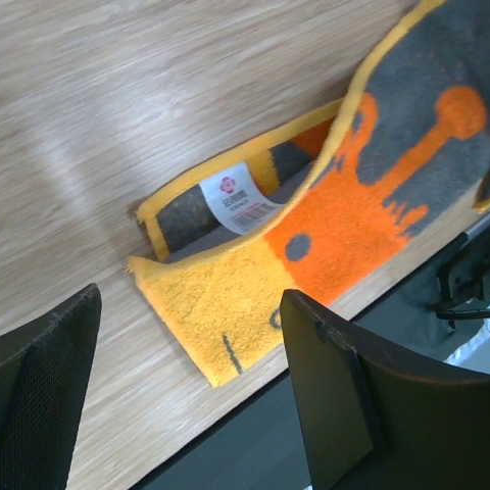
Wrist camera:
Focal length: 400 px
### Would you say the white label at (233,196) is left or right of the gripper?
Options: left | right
right

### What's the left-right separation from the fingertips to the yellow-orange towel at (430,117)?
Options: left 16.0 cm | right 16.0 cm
right 16.0 cm

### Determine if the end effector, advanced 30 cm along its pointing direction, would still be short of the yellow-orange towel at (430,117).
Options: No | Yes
No

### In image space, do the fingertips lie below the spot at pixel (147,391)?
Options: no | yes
no

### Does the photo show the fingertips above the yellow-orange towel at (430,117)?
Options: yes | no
no

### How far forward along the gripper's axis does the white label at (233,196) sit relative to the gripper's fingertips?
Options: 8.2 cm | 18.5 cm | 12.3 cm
8.2 cm

